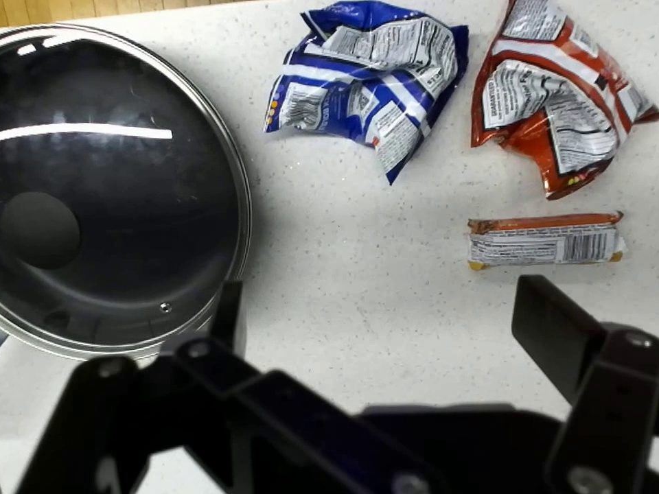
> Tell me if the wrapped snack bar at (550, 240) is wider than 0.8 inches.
Yes
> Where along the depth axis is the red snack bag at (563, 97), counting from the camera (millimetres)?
362 millimetres
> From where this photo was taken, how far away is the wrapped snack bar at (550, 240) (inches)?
16.5 inches
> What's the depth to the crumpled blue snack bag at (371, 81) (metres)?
0.381 metres
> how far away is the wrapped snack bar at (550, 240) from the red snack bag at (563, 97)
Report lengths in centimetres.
11.9 centimetres
